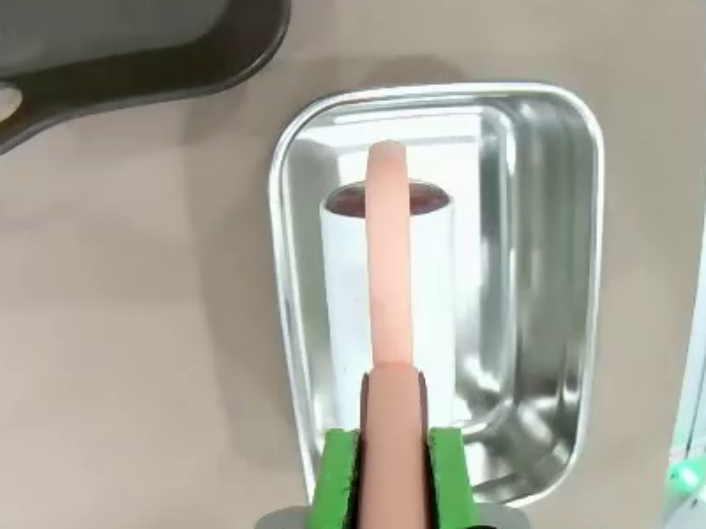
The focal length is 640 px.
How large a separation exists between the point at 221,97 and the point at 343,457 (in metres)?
0.163

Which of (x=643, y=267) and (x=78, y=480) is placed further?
(x=643, y=267)

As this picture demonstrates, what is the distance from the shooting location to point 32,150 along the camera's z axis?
0.756 ft

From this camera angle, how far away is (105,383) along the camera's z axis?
264mm

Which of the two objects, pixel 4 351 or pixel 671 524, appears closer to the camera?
pixel 4 351

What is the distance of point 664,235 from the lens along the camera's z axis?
320mm

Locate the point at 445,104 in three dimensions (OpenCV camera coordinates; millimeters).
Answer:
(38, -66, 258)

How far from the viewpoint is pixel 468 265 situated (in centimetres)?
29.3

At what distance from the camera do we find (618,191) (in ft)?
0.998

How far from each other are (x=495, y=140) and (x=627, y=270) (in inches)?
4.32

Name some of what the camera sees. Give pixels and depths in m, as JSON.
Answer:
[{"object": "tin", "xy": [528, 305], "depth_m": 0.295}]

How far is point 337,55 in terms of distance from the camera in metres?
0.251

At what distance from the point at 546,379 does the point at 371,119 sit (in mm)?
144

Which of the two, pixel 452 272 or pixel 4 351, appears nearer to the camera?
pixel 452 272

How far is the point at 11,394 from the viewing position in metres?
0.253

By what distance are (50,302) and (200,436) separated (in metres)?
0.092

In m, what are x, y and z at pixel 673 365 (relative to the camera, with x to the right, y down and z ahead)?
(0.193, 0.060, 0.350)

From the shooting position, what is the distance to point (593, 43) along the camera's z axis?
10.94 inches
